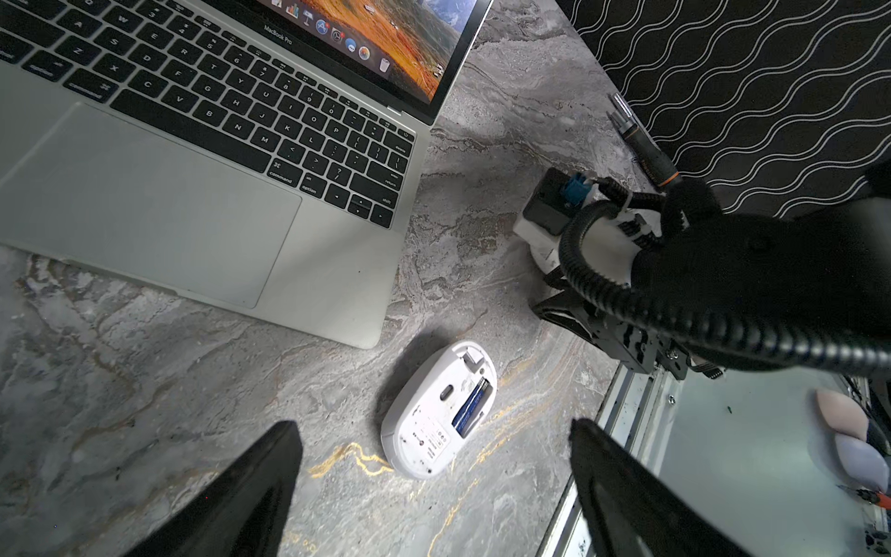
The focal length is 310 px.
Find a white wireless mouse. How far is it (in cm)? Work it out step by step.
Position in the image: (441, 407)
Endpoints: (407, 383), (472, 434)
Size in pixels = sqrt((472 - 407)^2 + (434 - 383)^2) = 83 px
True size ≈ 6.0 cm
Depth = focal length * true size / size in pixels = 310 * 6.0 / 83 = 22.4 cm
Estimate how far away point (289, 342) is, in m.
0.212
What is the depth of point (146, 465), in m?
0.165
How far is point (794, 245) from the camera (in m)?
0.113
